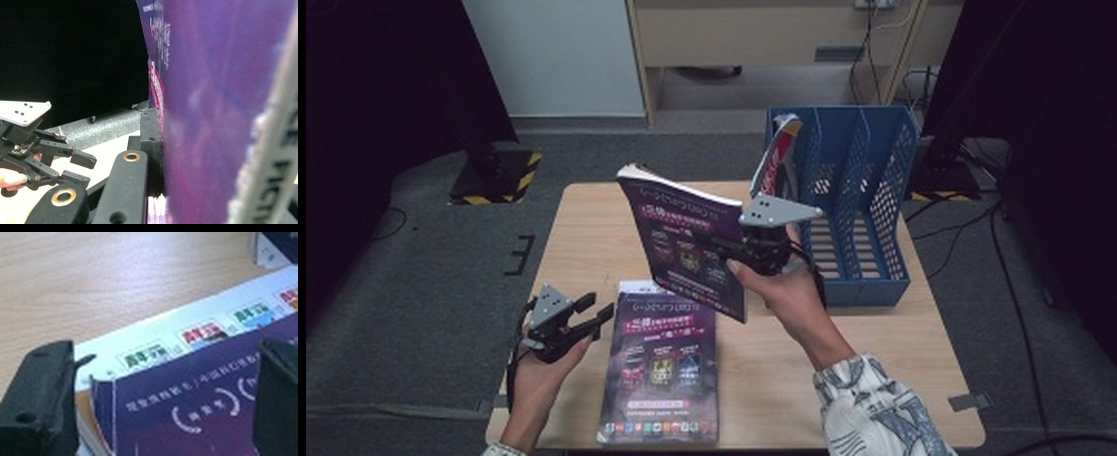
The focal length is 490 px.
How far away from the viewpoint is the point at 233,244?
0.34m

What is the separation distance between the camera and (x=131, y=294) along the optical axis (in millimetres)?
289

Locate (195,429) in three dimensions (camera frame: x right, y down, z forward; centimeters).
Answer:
(1.7, 3.2, 18.6)

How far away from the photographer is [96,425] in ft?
0.58

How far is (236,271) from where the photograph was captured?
0.32 m

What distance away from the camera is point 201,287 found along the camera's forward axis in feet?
0.98

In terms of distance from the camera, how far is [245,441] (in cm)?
18.7

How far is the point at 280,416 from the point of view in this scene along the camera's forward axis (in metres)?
0.09

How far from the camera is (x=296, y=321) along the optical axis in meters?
0.24

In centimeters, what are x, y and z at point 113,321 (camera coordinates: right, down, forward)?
(-2.0, -1.2, 27.0)

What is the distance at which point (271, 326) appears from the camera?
23.7 centimetres

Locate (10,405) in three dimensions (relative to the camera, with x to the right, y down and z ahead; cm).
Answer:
(-2.3, 1.0, 7.9)
